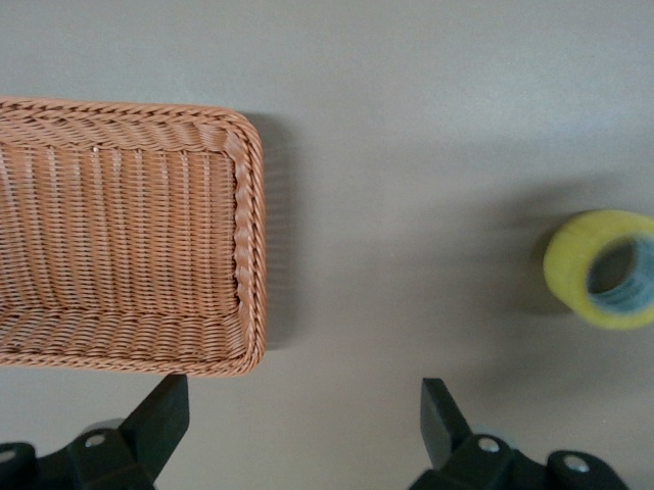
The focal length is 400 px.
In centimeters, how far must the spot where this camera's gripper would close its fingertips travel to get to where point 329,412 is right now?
32.5

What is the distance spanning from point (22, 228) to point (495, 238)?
1.590 feet

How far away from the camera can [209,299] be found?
0.418 meters

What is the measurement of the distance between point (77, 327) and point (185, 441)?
186mm

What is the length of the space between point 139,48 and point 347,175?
226 millimetres

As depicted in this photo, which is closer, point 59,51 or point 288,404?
point 59,51

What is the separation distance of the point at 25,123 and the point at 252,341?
274 millimetres

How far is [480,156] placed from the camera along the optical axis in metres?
0.389

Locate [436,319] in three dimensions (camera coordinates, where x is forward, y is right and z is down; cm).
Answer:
(43.2, 11.6, 7.6)

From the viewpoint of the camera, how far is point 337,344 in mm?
440

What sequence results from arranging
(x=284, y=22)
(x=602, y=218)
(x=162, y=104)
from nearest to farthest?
1. (x=162, y=104)
2. (x=284, y=22)
3. (x=602, y=218)

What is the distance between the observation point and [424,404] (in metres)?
0.146

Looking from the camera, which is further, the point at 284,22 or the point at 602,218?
the point at 602,218

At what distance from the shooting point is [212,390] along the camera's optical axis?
1.491ft

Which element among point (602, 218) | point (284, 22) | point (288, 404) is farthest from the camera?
point (288, 404)

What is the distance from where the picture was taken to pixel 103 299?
0.422 m

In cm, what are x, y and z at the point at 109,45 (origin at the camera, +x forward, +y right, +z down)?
(36.2, -20.3, -18.8)

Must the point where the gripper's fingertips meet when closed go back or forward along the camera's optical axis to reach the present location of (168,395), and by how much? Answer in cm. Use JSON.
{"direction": "back", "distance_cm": 3.1}

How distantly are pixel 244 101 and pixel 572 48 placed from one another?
0.310 meters

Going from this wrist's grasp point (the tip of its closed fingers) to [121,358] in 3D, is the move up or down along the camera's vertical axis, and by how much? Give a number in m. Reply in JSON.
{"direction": "down", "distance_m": 0.044}

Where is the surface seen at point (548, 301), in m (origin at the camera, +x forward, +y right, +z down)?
(0.430, 0.238, 0.057)

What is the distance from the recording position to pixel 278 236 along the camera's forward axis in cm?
40.7

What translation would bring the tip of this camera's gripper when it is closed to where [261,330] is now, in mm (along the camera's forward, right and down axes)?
(203, -54, 13)

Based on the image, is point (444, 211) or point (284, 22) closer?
point (284, 22)

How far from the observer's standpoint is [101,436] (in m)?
0.108

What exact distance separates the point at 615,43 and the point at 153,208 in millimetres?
466

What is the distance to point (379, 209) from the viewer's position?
40.1 cm
